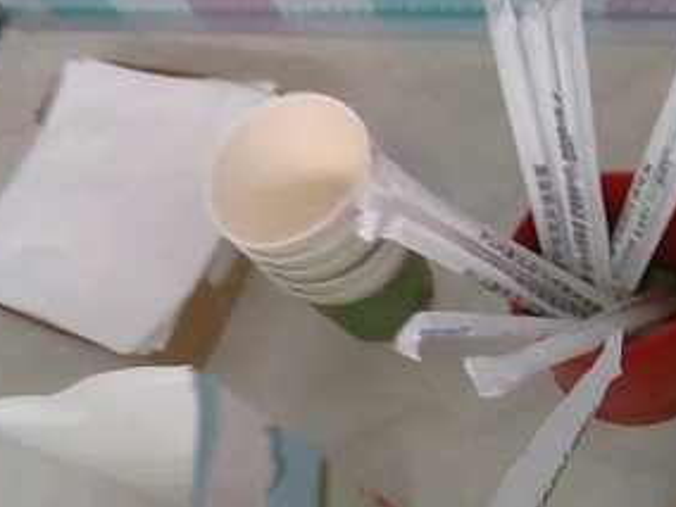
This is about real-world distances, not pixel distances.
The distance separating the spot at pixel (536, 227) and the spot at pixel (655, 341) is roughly 83 millimeters.
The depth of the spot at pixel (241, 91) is 650 millimeters.
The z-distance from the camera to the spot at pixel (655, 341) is 424 millimeters.
